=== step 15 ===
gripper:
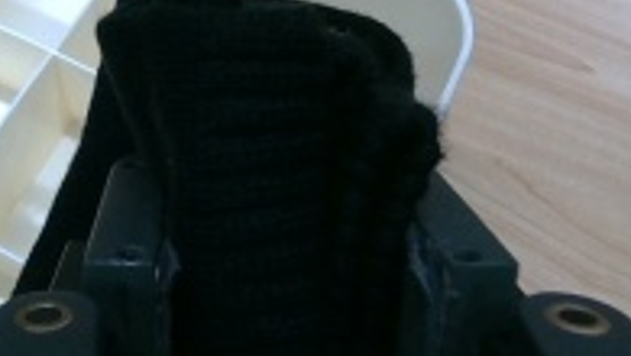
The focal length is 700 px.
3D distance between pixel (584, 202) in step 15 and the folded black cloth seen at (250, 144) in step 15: 23.4 cm
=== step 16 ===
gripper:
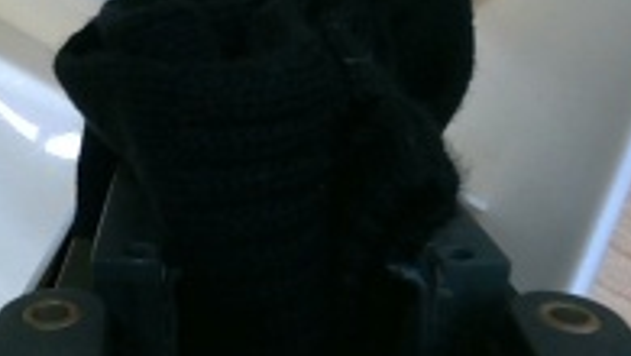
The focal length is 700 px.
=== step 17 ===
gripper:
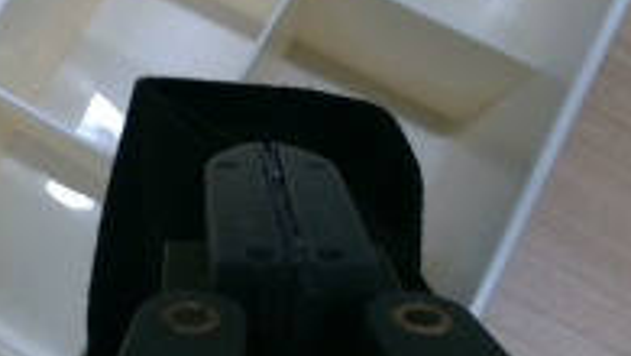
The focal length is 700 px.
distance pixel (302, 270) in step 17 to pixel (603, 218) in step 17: 15.5 cm
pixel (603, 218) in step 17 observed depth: 21.1 cm
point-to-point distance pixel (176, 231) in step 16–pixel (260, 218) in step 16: 0.9 cm
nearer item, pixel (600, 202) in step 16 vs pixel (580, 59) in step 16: Pixel (600, 202) in step 16
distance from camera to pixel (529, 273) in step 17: 20.5 cm
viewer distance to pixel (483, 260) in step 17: 13.1 cm
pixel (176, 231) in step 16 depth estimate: 7.7 cm
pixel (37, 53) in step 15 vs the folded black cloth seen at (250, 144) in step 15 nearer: The folded black cloth seen at (250, 144) in step 15
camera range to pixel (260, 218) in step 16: 7.7 cm
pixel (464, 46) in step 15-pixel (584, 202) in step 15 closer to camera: Pixel (464, 46) in step 15
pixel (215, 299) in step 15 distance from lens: 7.8 cm
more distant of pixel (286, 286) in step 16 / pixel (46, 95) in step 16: Pixel (46, 95) in step 16
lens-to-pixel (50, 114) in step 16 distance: 14.4 cm
